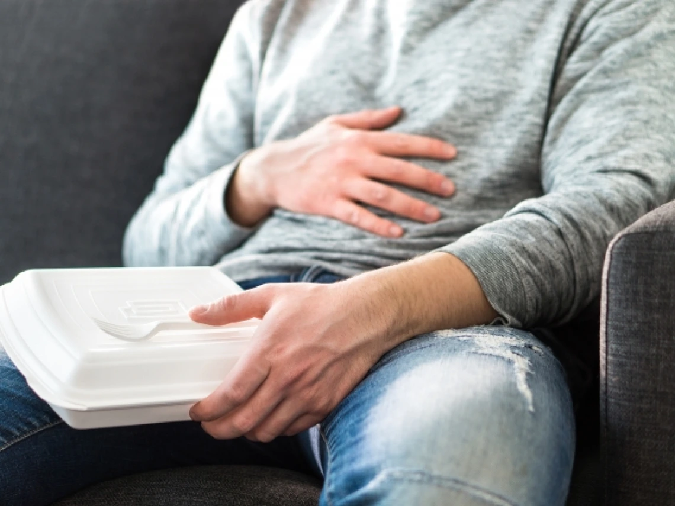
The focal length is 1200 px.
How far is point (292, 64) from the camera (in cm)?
140.4
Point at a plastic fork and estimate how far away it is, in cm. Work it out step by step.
Pixel: (153, 328)
Opposite edges: (102, 330), (256, 324)
Apparent size = √((256 - 102)² + (330 - 324)²) = 154 px
Actual size ≈ 12.5 cm
Distance from the camera = focal length · actual size / apparent size = 1200 · 12.5 / 154 = 97.4 cm
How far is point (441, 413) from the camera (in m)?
0.894
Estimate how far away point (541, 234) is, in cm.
109.1
